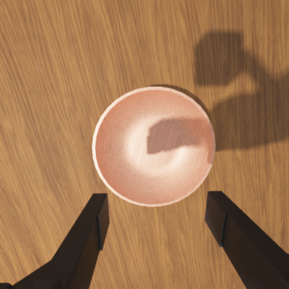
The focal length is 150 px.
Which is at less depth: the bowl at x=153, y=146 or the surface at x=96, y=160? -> The surface at x=96, y=160.
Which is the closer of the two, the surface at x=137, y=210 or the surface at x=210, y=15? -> The surface at x=210, y=15.
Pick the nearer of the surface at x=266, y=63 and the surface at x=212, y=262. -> The surface at x=266, y=63.
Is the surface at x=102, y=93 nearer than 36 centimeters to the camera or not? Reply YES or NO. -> YES.
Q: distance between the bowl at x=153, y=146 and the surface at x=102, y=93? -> 9.1 centimeters.
